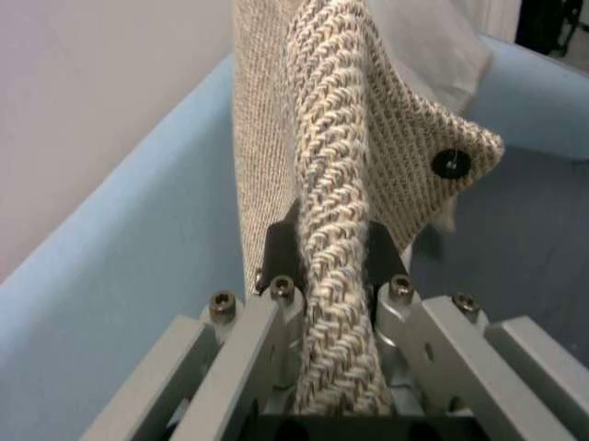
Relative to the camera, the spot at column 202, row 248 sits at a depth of 0.66 m.
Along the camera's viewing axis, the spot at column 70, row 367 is 0.50 m out.
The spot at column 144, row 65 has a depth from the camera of 0.63 m.
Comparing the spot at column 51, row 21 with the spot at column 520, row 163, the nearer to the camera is the spot at column 51, row 21.
